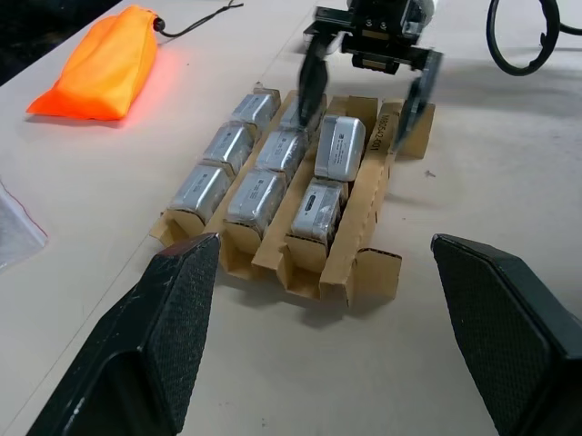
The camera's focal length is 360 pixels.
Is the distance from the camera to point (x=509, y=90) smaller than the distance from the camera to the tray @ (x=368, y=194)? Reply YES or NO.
NO
